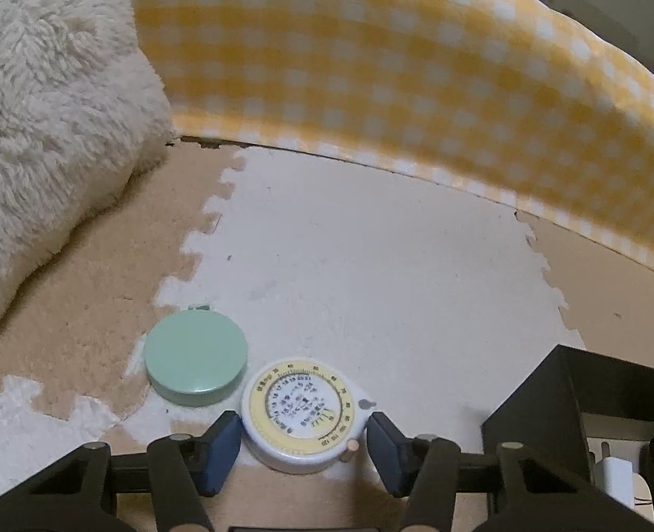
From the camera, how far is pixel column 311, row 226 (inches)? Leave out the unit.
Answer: 11.2
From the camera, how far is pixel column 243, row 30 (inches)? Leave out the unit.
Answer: 11.4
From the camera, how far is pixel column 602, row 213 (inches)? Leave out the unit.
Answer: 15.0
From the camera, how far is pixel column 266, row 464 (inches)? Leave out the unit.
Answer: 5.7
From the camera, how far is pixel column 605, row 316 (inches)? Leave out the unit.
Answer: 11.3
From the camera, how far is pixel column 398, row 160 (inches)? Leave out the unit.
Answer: 15.0
